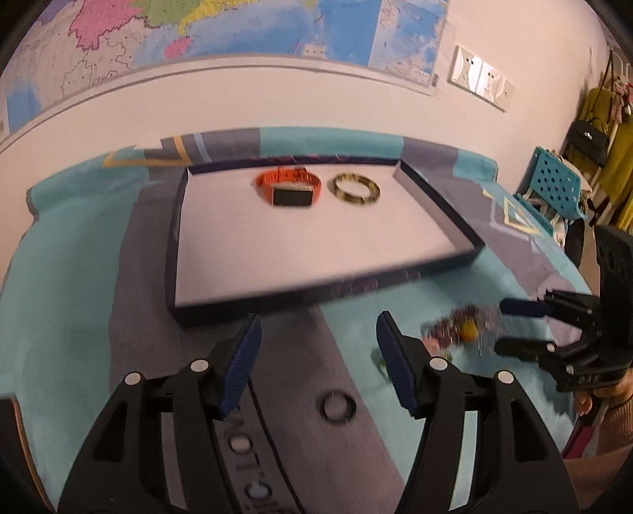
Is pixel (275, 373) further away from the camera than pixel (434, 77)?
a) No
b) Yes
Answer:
a
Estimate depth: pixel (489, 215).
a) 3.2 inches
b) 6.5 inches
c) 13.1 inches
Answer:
c
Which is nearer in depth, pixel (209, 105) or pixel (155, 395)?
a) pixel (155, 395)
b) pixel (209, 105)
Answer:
a
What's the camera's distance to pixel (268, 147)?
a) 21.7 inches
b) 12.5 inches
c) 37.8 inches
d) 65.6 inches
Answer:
b
